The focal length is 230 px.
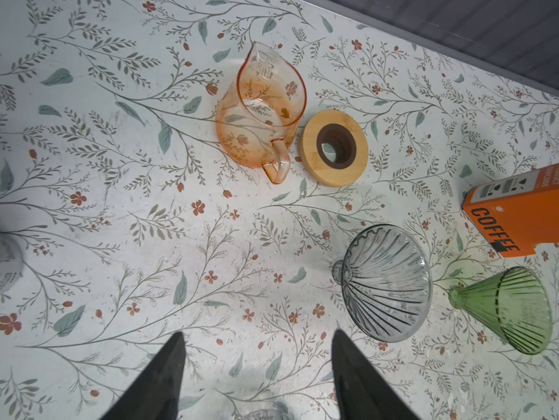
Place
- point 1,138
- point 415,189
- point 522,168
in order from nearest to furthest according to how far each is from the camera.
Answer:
point 1,138
point 415,189
point 522,168

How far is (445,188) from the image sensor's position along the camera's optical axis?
1.373 ft

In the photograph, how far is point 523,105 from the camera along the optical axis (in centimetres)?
51.9

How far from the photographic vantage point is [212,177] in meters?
0.29

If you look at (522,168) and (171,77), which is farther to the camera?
(522,168)

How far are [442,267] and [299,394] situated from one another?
279 millimetres

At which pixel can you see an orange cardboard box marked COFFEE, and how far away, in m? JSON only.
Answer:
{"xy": [524, 211], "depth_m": 0.364}

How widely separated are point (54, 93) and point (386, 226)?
0.40 m

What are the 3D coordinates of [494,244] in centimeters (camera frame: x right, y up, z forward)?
(35.2, -5.3, 42.7)

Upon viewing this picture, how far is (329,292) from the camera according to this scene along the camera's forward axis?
0.32 metres

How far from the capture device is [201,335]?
0.857ft

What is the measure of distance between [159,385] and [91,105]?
0.31 m

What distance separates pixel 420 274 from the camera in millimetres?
277

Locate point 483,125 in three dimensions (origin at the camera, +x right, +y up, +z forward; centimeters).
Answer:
(37.0, 14.4, 47.1)

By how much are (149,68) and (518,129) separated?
66.2 centimetres

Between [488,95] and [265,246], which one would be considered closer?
[265,246]

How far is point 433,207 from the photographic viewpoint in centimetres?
40.4

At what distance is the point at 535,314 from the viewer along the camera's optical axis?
0.34 m
